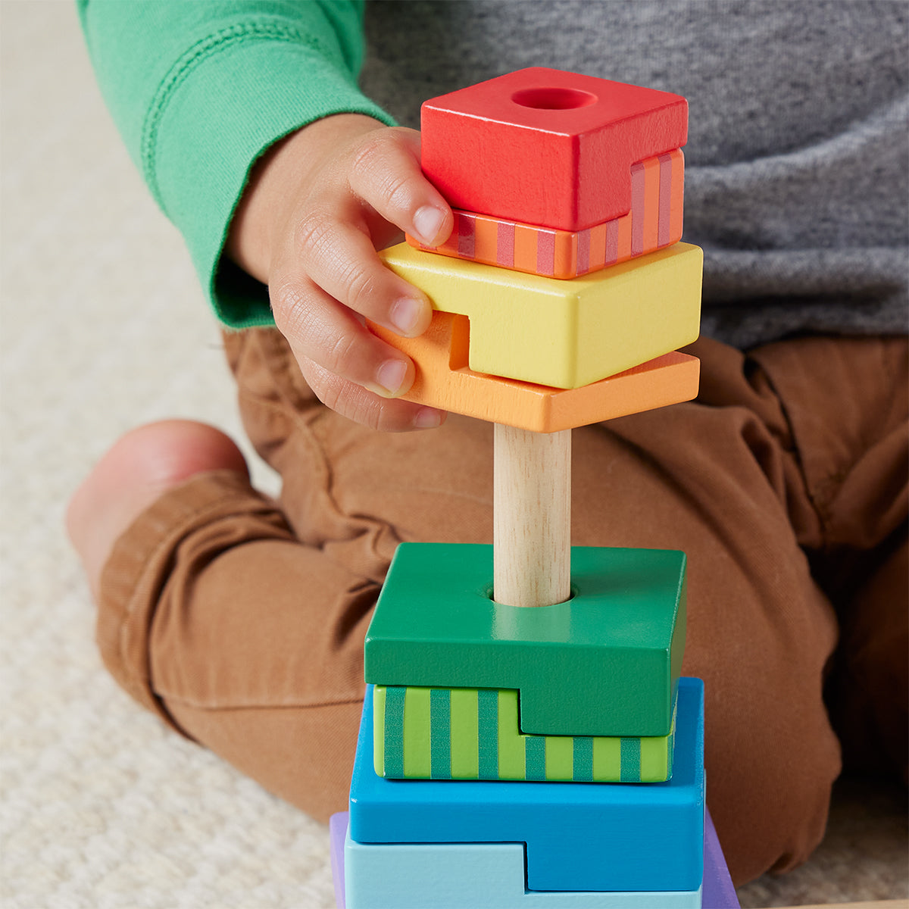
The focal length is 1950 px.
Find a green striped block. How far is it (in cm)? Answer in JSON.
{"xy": [498, 741], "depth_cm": 36.8}
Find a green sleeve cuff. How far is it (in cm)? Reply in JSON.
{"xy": [232, 142], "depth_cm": 46.2}
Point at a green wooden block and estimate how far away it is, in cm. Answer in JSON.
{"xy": [541, 644], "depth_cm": 36.1}
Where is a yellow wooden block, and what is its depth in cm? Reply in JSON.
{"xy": [563, 313], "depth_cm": 34.0}
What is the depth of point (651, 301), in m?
0.356
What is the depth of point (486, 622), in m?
0.370
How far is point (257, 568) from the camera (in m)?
0.510
